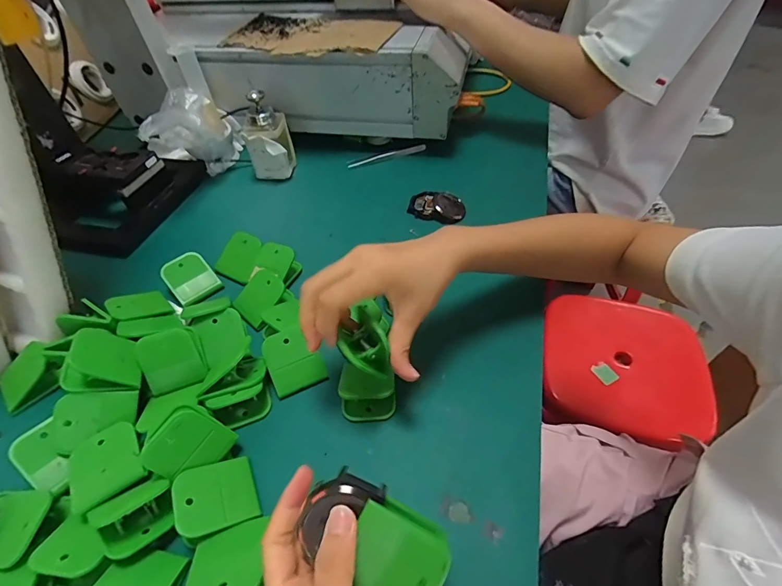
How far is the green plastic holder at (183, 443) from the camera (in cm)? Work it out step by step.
Edges: (156, 475), (215, 419)
True span ~ 6.2 cm
Span in the image = sqrt((215 - 156)**2 + (475 - 419)**2) = 81 px
Focal length ~ 390 px
Distance from the camera = focal length * true span / span in the image = 390 * 6.2 / 81 = 29.9 cm
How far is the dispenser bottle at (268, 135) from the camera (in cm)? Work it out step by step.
Edges: (252, 89), (279, 181)
True span ~ 13.7 cm
Span in the image = sqrt((279 - 252)**2 + (181 - 89)**2) = 96 px
Distance from the camera = focal length * true span / span in the image = 390 * 13.7 / 96 = 55.7 cm
